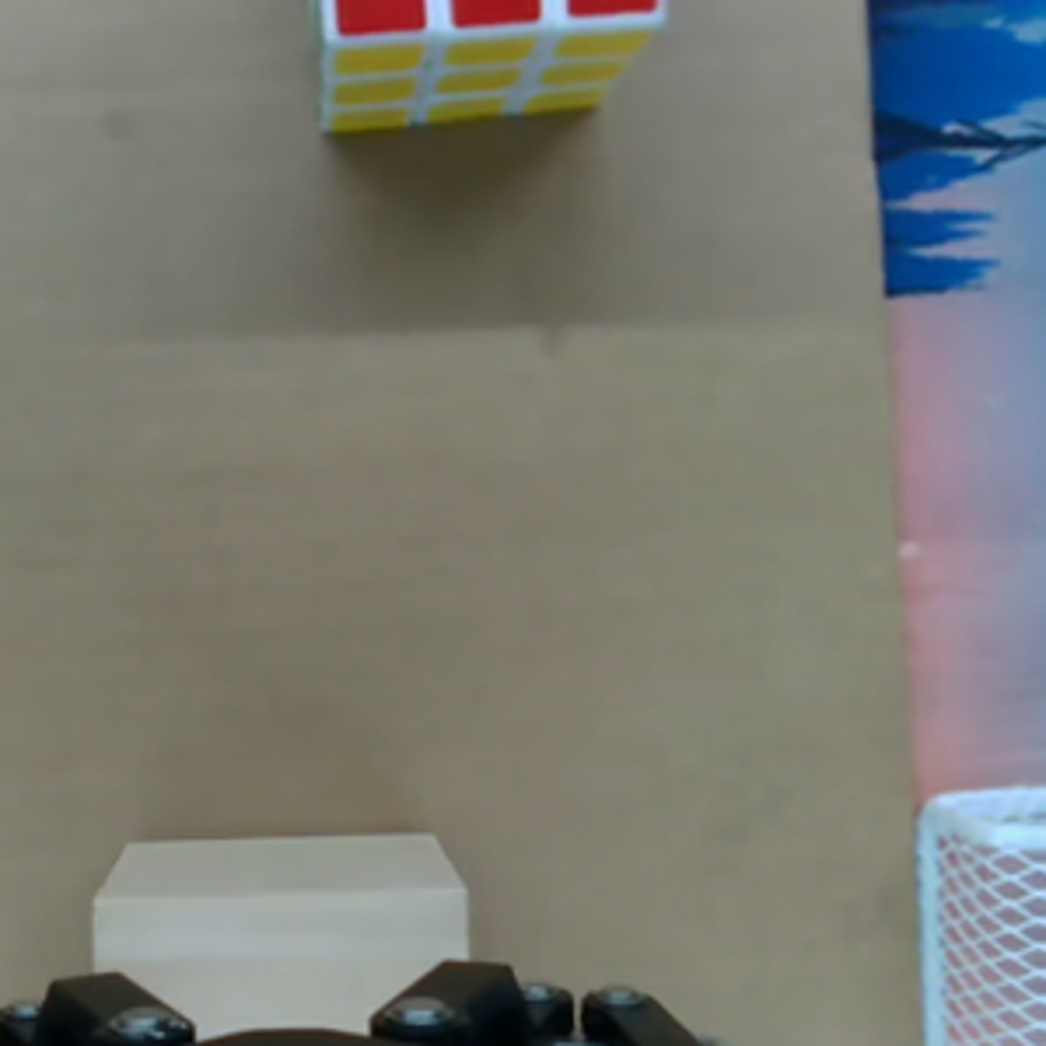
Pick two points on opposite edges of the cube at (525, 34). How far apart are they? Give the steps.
Real span: about 5.4 cm
Endpoints: (320, 34), (648, 34)
Span in pixels = 648 - 320 = 328 px
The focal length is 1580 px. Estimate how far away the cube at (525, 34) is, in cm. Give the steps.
Depth = focal length * real span / span in pixels = 1580 * 5.4 / 328 = 26.0 cm
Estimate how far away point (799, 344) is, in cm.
31.4
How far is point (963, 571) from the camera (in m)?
0.32
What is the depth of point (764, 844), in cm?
31.9
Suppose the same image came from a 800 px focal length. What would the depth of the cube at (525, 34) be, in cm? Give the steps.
Depth = focal length * real span / span in pixels = 800 * 5.4 / 328 = 13.2 cm
